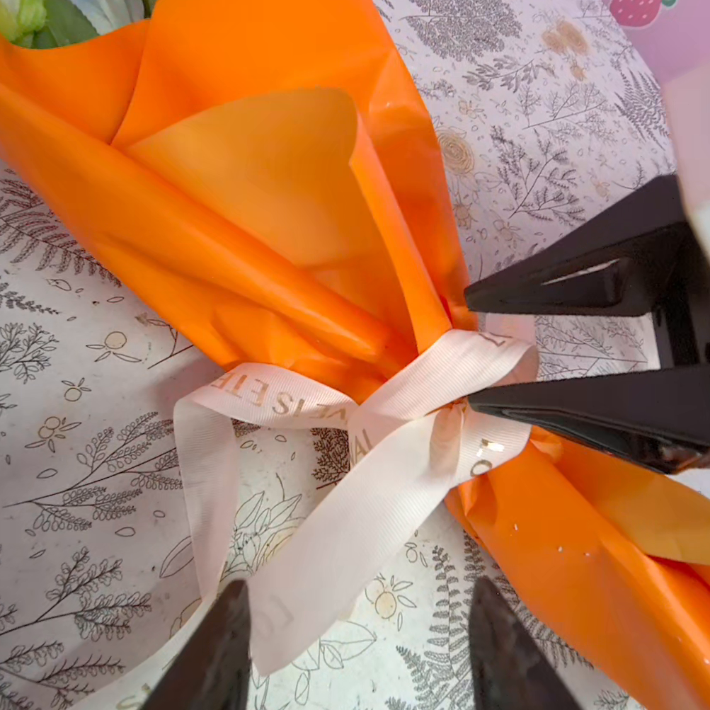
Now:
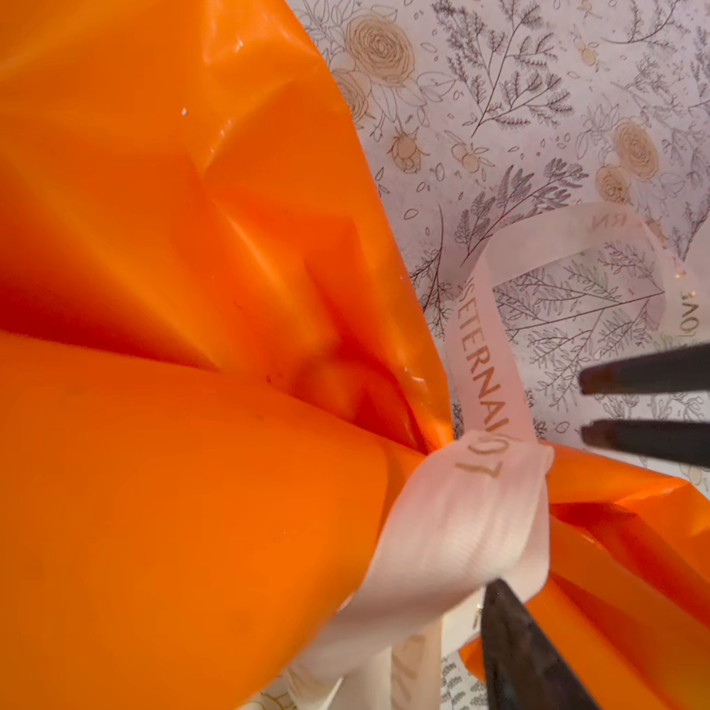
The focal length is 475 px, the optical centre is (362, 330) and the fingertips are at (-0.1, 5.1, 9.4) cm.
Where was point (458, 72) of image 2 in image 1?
[504, 177]
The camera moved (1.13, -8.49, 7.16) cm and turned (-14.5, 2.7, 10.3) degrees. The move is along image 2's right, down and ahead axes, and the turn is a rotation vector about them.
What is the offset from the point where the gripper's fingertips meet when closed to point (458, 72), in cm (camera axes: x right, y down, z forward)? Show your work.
Match in image 1: (504, 177)
Lens distortion: small
Without the rotation = (504, 177) rotated by (14.5, -2.7, -10.3) degrees = (452, 8)
Parallax in y = 8 - 72 = -64 px
Pixels from centre = 8 - 330 = -322 px
Depth = (focal length * move down - pixels from centre * move ahead) / parallax = (475 * (-8.49) - (-322) * 7.16) / (-64) = (-4032.75 - (-2305.52)) / (-64) = -1727.23 / (-64) = 27.0 cm
Right of the camera: about 5.5 cm
Down from the camera: about -13.8 cm
From the fingertips = (right, down, depth) - fingertips = (5.5, -13.8, 27.0) - (-0.1, 5.1, 9.4) = (5.6, -18.9, 17.6) cm
Between the fingers? no
